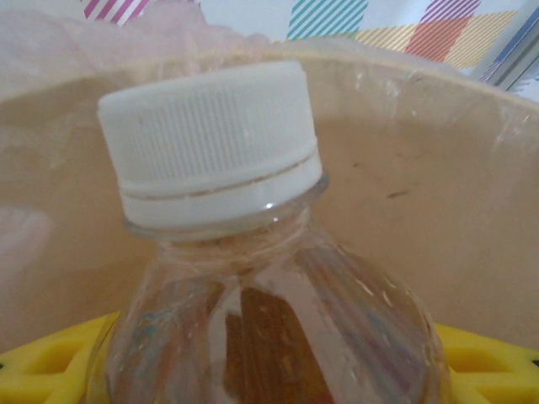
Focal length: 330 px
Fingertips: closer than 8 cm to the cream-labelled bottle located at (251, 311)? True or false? True.
